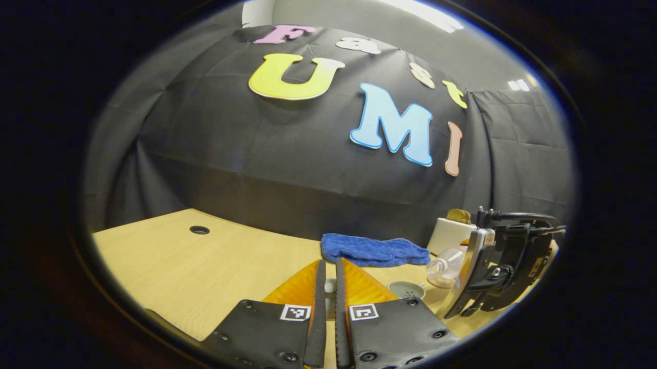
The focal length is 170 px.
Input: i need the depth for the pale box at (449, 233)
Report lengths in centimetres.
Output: The pale box at (449, 233) sits about 47 cm away.
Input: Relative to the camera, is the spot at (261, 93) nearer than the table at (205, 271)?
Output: No
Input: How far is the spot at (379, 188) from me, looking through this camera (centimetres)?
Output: Estimated at 55 cm.
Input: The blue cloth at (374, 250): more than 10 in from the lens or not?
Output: Yes
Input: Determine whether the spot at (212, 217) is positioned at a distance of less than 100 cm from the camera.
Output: Yes
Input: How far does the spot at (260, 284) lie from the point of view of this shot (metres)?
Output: Around 0.21 m.
